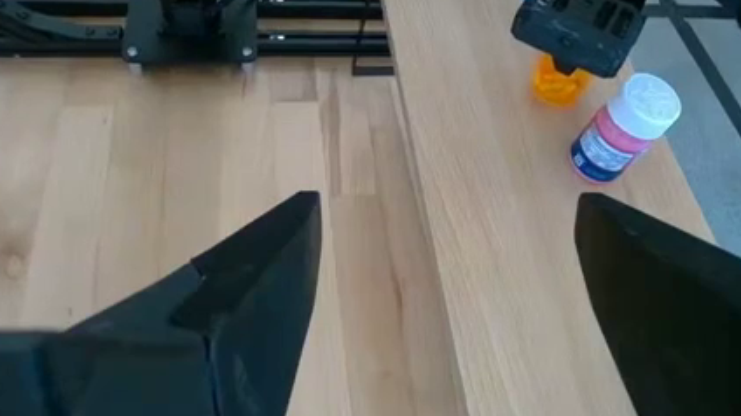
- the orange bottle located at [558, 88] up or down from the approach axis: Down
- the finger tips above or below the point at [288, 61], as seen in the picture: Below
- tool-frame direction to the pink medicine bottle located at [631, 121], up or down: Down
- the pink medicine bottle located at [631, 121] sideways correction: Right by 134 mm
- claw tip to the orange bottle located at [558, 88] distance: 317 mm
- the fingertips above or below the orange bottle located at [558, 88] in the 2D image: Below
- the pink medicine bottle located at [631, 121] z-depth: 338 mm
